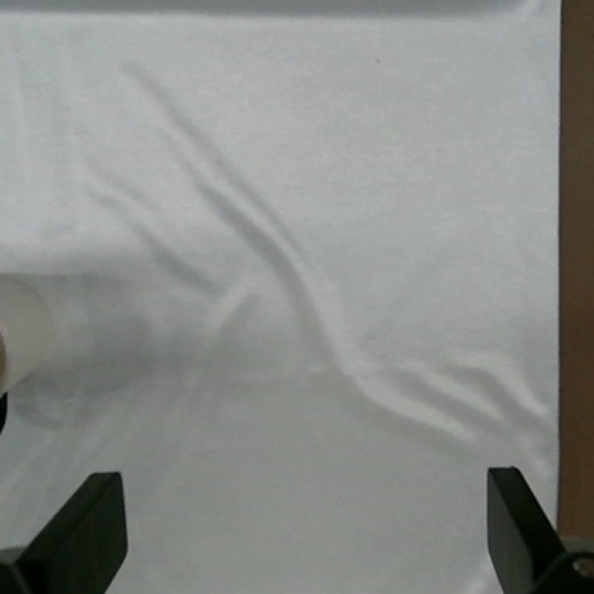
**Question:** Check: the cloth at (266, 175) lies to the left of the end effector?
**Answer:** Yes.

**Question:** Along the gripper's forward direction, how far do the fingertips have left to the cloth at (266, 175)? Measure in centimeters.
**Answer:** Approximately 34.1cm.

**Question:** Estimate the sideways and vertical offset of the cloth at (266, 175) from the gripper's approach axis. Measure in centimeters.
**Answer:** Left 5.2cm, then up 8.3cm.

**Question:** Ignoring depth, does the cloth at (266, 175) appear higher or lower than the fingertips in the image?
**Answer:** Higher.

